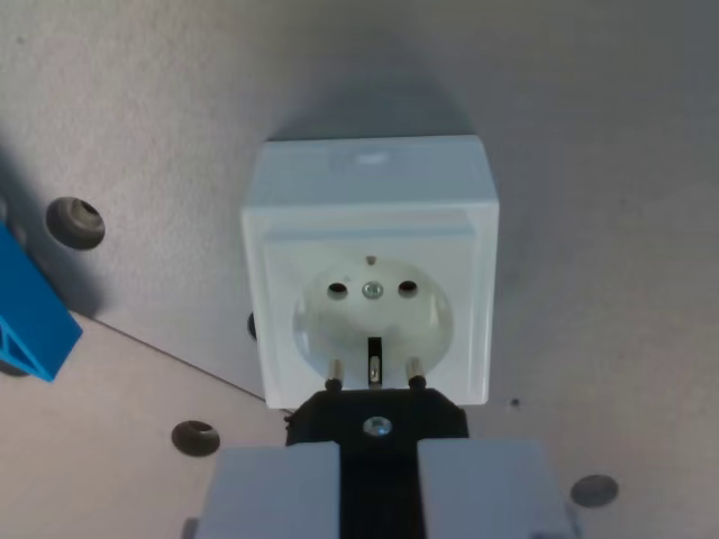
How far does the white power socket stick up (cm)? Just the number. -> 5.0
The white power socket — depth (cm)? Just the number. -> 15.9
